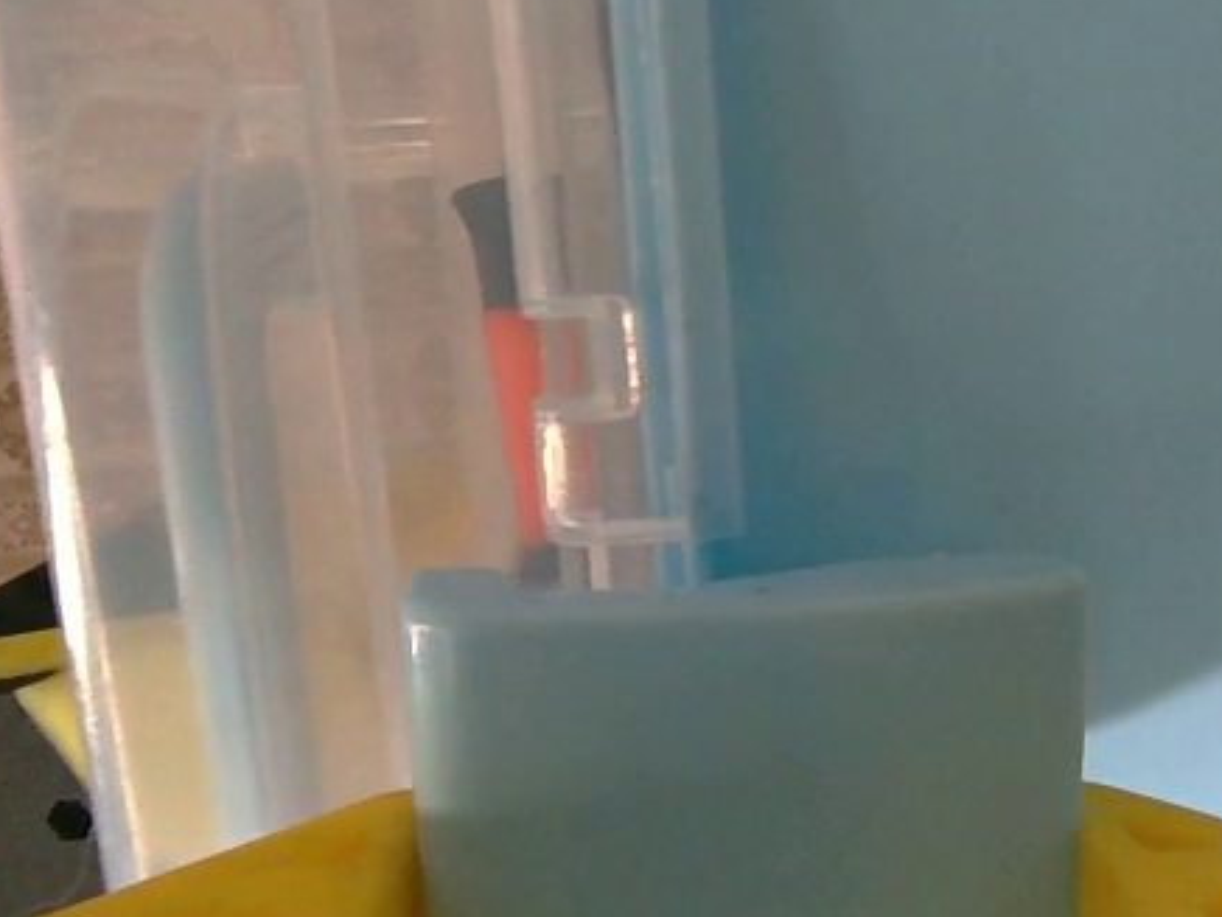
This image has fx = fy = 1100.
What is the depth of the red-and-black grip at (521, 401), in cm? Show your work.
Real span ≈ 2.8 cm
Endpoints: (478, 184), (546, 525)
Span in the image = √((546 − 478)² + (525 − 184)²) = 348 px
Depth = focal length × real span / span in the image = 1100 × 2.8 / 348 = 8.9 cm
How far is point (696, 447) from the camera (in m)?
0.088
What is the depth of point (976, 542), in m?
0.098
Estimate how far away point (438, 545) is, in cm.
9.5
